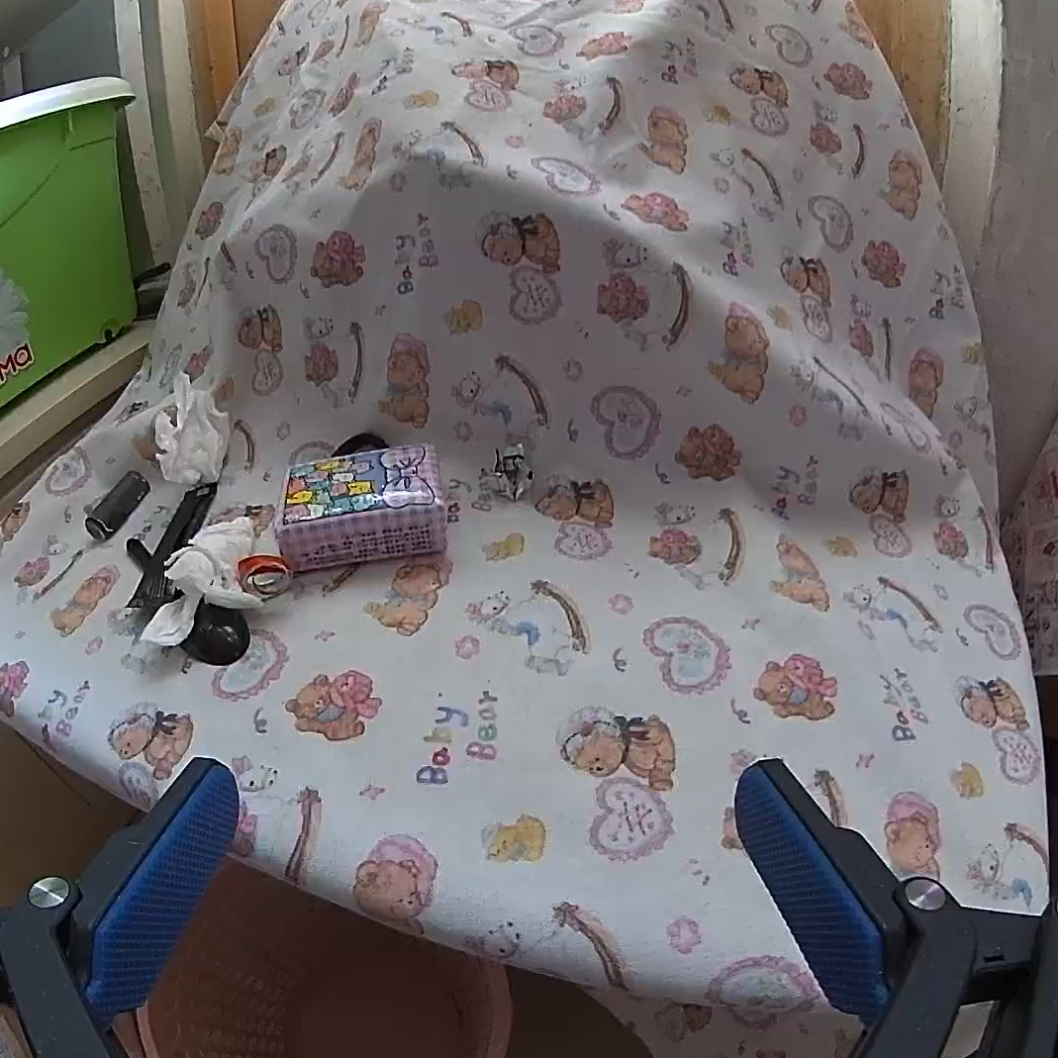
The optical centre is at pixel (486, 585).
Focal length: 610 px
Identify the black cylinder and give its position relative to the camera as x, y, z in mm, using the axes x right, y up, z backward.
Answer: [-205, 46, -289]
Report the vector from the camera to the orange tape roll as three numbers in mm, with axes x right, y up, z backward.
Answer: [-90, 7, -233]
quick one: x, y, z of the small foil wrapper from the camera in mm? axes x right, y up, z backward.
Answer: [12, 53, -286]
